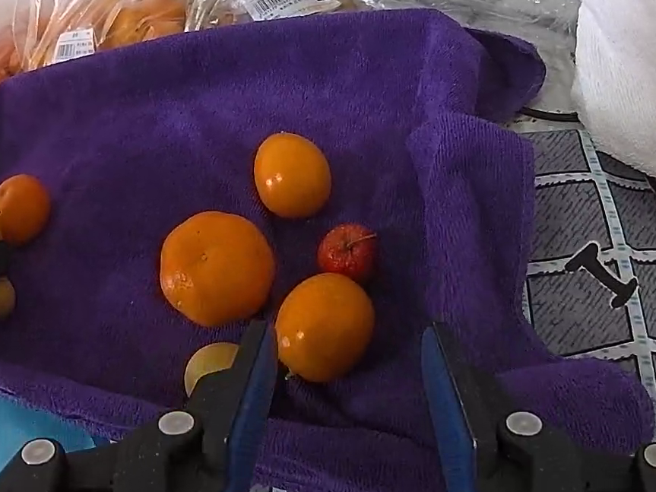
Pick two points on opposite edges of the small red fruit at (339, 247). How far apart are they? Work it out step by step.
Physical size ≈ 2.1 cm
Endpoints: (320, 241), (375, 258)
Size in the image = √((375 − 320)² + (258 − 241)²) = 58 px
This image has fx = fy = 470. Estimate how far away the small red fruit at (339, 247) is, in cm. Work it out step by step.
Distance from the camera = focal length × physical size ÷ size in the image = 470 × 2.1 ÷ 58 = 17.0 cm
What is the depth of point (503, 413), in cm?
7.9
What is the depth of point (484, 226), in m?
0.15
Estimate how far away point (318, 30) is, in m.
0.23
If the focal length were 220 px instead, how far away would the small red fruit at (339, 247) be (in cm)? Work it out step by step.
Distance from the camera = focal length × physical size ÷ size in the image = 220 × 2.1 ÷ 58 = 8.0 cm
